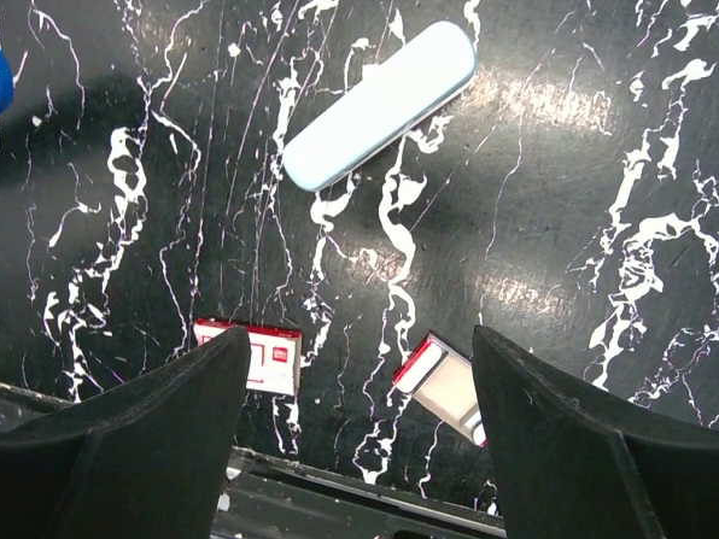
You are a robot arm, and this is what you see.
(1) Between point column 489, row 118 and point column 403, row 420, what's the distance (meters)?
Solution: approx. 0.191 m
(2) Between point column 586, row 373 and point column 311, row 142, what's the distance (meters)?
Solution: approx. 0.207 m
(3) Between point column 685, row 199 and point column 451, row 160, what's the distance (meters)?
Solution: approx. 0.124 m
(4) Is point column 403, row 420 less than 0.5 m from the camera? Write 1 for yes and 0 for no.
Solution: 1
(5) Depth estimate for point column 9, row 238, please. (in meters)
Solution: approx. 0.317 m
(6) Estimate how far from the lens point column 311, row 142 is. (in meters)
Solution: approx. 0.229 m
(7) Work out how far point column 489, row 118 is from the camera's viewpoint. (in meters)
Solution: approx. 0.251 m
